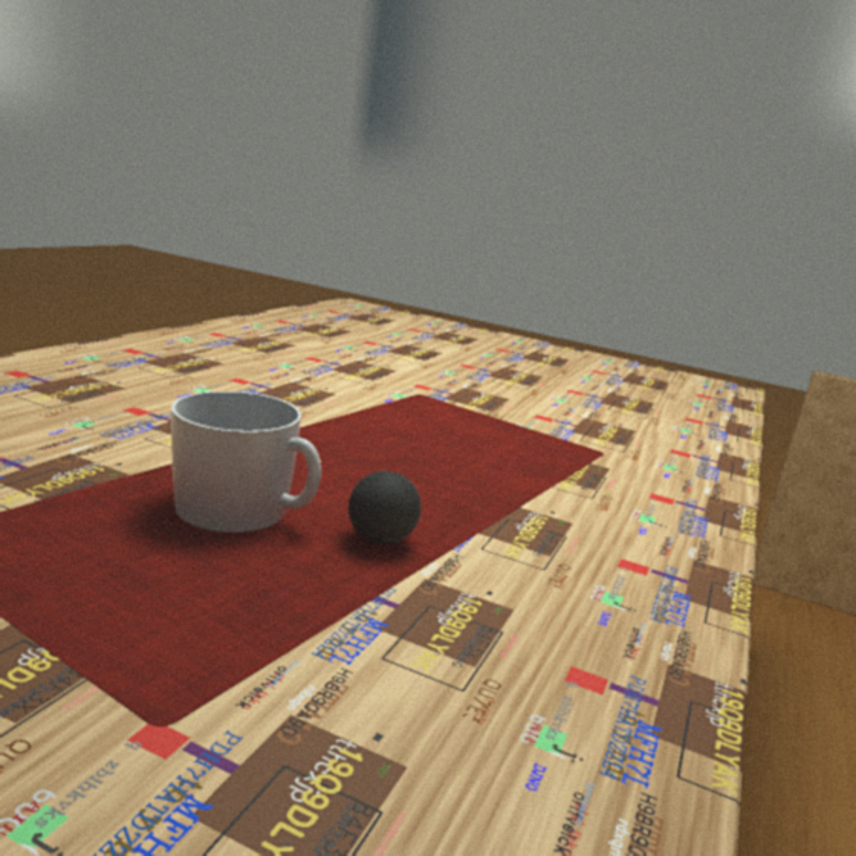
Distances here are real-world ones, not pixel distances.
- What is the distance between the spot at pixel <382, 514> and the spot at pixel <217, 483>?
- Approx. 12 cm
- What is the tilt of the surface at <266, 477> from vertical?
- Approx. 4°
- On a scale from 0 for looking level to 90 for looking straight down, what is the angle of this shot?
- Approx. 18°
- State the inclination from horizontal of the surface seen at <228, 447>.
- Approx. 89°
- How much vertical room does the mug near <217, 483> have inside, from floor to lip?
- Approx. 8 cm
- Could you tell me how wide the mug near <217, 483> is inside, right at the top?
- Approx. 9 cm
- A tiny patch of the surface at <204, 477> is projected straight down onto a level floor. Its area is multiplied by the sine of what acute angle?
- Approx. 4°
